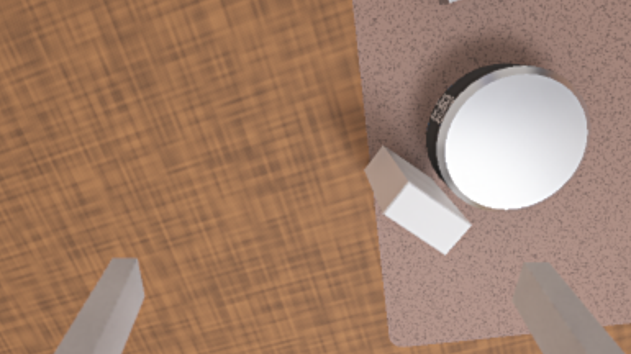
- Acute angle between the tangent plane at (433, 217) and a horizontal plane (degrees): 0°
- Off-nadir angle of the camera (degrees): 16°
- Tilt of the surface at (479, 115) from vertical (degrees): 90°
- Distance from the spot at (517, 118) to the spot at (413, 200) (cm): 9 cm
